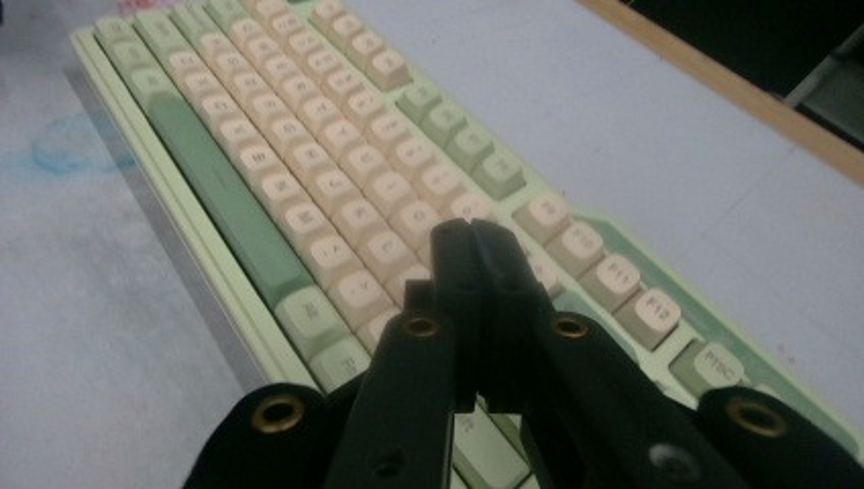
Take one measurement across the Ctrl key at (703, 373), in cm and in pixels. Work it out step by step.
Physical size ≈ 1.9 cm
Edges: (688, 389), (726, 351)
Size in the image = √((726 - 688)² + (389 - 351)²) = 54 px
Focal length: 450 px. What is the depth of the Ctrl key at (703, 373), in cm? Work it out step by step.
Depth = focal length × physical size / size in the image = 450 × 1.9 / 54 = 15.8 cm
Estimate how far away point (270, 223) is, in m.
0.171
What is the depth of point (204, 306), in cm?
17.4
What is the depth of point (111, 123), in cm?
22.1
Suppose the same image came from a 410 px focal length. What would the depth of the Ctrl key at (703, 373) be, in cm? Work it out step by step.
Depth = focal length × physical size / size in the image = 410 × 1.9 / 54 = 14.4 cm
